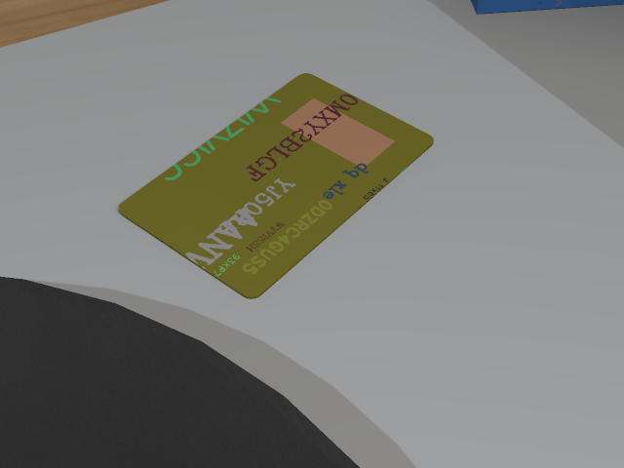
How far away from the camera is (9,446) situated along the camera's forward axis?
21.4 centimetres

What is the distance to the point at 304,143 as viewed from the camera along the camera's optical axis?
0.30 meters

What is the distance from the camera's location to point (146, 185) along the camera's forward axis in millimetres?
290

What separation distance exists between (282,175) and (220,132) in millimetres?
28

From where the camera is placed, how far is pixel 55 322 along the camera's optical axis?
0.20 meters

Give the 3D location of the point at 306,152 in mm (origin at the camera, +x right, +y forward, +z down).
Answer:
(-2, 301, -25)

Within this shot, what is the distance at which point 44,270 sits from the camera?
26.8 cm

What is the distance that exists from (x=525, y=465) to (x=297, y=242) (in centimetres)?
8.8

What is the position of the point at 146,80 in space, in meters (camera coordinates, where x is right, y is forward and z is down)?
(-0.055, 0.326, -0.051)

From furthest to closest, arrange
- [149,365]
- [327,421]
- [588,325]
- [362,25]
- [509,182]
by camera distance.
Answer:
[362,25]
[509,182]
[588,325]
[327,421]
[149,365]

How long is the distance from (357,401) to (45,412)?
0.07 m

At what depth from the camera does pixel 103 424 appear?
0.675ft

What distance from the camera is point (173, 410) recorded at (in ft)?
0.65

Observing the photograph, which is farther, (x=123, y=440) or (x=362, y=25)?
(x=362, y=25)

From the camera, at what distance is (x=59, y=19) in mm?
351

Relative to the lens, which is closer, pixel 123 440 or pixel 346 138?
pixel 123 440

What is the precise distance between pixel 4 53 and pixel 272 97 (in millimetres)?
96

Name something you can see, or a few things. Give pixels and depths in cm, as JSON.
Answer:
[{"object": "card", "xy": [275, 182], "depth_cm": 29.1}]
